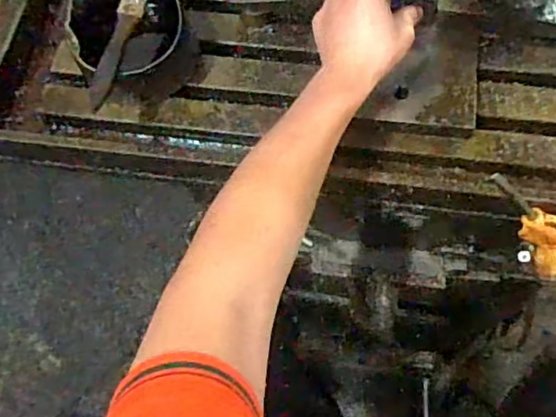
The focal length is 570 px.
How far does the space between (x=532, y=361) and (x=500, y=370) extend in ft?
0.12

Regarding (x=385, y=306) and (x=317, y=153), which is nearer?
(x=317, y=153)

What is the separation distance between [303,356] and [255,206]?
1.075ft

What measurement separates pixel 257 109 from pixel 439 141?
0.549 ft

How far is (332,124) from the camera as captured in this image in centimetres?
39.6

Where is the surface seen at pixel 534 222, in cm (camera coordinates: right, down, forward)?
(21.8, 1.2, 46.5)

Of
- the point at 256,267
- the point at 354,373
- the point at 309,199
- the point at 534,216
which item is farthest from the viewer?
the point at 354,373

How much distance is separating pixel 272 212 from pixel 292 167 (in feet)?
0.12

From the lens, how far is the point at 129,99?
1.720ft

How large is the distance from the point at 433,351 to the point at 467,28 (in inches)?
14.01

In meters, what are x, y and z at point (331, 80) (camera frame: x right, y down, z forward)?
(0.040, -0.094, 0.412)

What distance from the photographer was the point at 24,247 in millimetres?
489

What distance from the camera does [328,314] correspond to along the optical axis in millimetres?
634

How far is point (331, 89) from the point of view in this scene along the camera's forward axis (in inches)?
16.01

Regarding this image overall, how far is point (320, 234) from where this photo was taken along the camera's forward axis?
0.64m

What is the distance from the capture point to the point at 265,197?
0.35 metres

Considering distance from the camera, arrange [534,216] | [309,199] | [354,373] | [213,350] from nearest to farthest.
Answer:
[213,350], [309,199], [534,216], [354,373]

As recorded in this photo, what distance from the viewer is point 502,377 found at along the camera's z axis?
0.63 m

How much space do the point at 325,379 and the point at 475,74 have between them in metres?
0.35

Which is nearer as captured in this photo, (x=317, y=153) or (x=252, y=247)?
(x=252, y=247)

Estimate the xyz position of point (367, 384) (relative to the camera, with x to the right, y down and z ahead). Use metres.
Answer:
(0.101, 0.195, 0.625)

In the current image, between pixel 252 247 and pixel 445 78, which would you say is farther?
pixel 445 78

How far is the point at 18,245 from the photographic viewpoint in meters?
0.48
